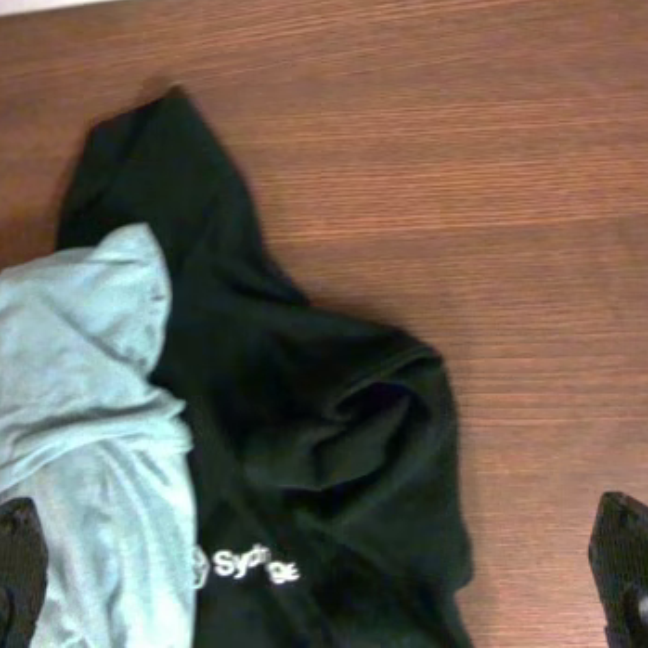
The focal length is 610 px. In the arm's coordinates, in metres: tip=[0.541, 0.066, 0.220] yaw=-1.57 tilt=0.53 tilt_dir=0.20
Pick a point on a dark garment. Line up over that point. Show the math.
Dark garment: pixel (311, 387)
Going straight down, the gripper lands at: (366, 414)
Error right in the image: about -0.028 m
Error up in the image: about 0.011 m
Image right, in the arm's axes = (cos(yaw), sin(yaw)) = (cos(-1.57), sin(-1.57)) = (0.001, -1.000)
Image up, in the arm's axes = (-sin(yaw), cos(yaw)) = (1.000, 0.001)
Move = error right * image right + error up * image up = -0.028 * (0.001, -1.000) + 0.011 * (1.000, 0.001) = (0.011, 0.028) m
Goal = tip + move = (0.541, 0.066) + (0.011, 0.028) = (0.552, 0.094) m
Distance to move = sqrt(0.011^2 + 0.028^2) = 0.030 m
Lined up before the move (within 0.02 m)? 0.030 >= 0.02, so no
